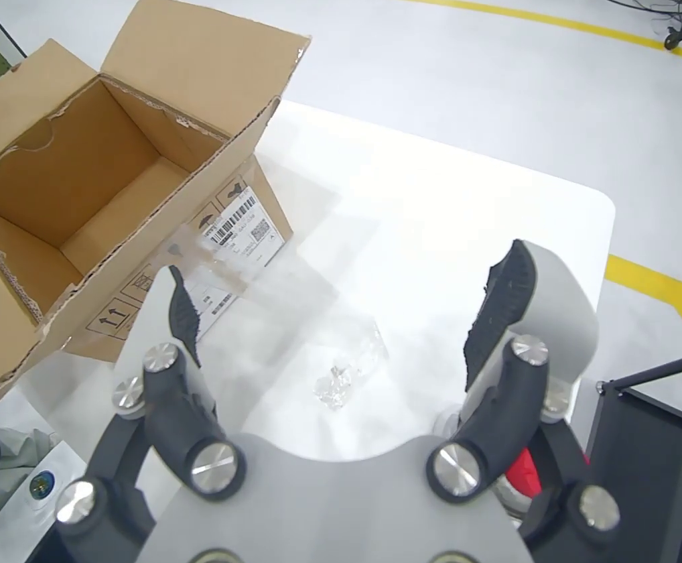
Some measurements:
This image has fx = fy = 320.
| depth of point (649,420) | 77 centimeters |
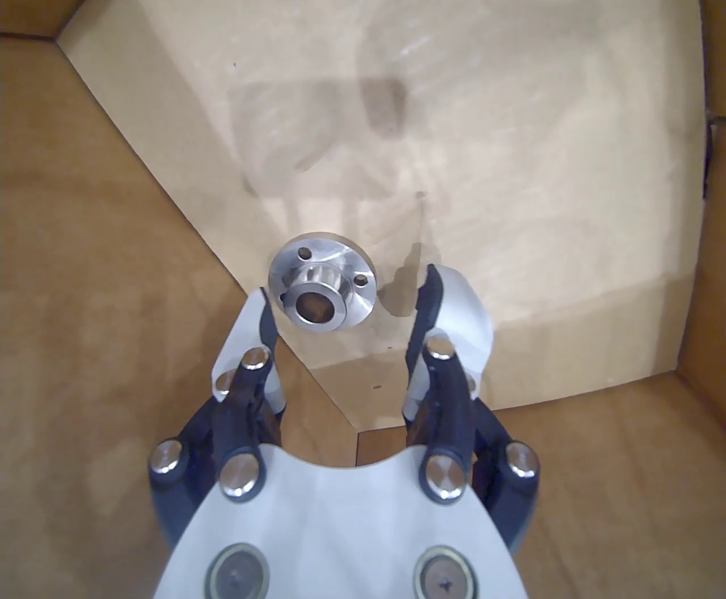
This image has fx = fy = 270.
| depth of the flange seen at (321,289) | 12 centimeters |
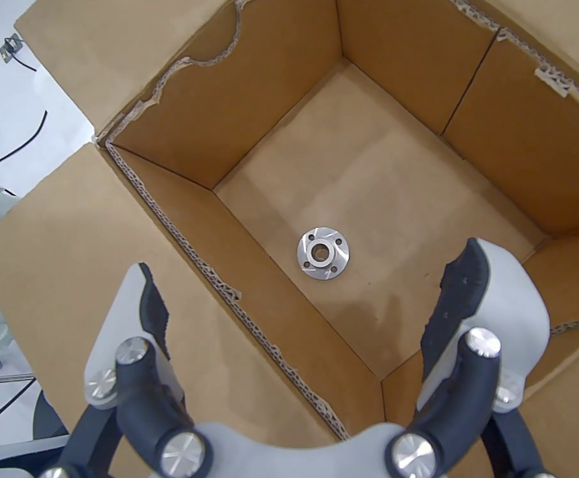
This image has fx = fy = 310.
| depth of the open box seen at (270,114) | 33 centimeters |
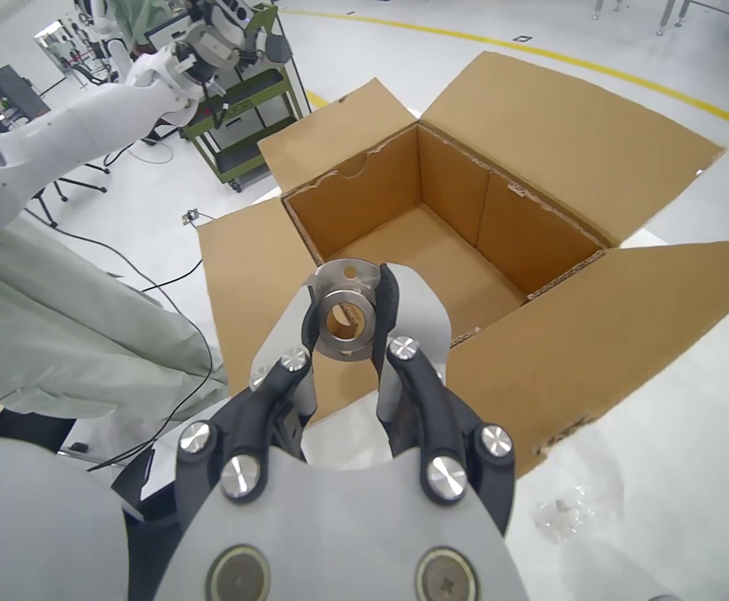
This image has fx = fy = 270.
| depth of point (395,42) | 240 centimeters |
